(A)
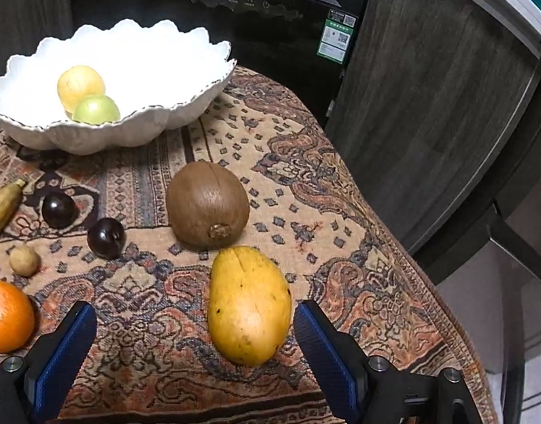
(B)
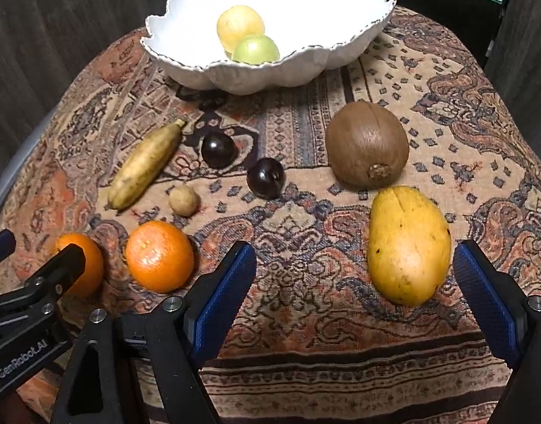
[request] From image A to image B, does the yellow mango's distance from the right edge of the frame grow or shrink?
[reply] Shrink
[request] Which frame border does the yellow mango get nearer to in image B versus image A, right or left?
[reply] Right
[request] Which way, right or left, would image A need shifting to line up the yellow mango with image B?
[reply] Right
